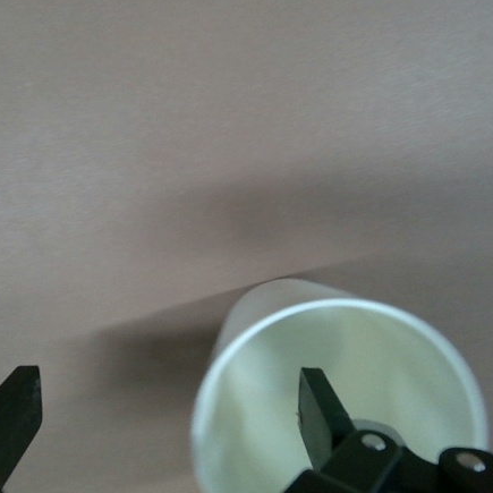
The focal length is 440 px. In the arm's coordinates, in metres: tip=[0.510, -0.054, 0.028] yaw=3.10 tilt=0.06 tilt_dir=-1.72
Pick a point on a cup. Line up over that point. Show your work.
Cup: at (396, 374)
Where the gripper would land: (174, 360)
Gap right in the picture ≈ 0.091 m
Gap up in the picture ≈ 0.000 m
Picture right, in the arm's axes = (cos(yaw), sin(yaw)) = (cos(3.10), sin(3.10)) = (-0.999, 0.042)
Picture up, in the arm's axes = (-sin(yaw), cos(yaw)) = (-0.042, -0.999)
Move = gap right * picture right + gap up * picture up = 0.091 * (-0.999, 0.042) + 0.000 * (-0.042, -0.999) = (-0.091, 0.004) m
New position = tip + move = (0.510, -0.054) + (-0.091, 0.004) = (0.419, -0.050) m
Distance to move = sqrt((-0.091)^2 + 0.004^2) = 0.091 m
Lined up before moving (within 0.02 m)? 0.091 >= 0.02, so no
